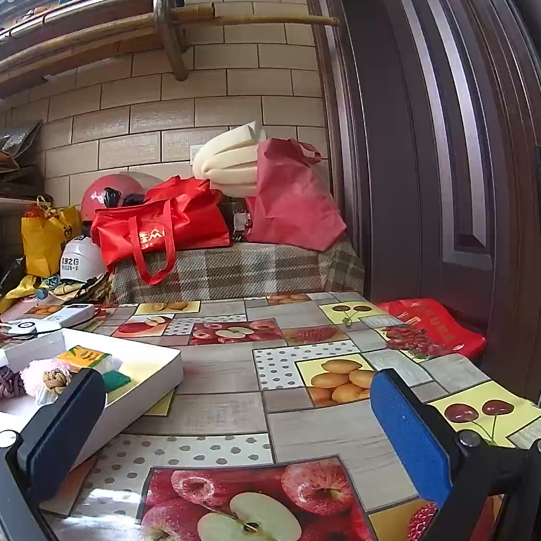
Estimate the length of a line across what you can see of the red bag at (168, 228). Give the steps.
Physical size ≈ 37.2 cm
Endpoints: (103, 257), (218, 207)
Apparent size = √((218 − 103)² + (257 − 207)²) = 125 px
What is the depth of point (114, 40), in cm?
76.7
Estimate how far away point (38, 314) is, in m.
0.701
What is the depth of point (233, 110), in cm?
115.6
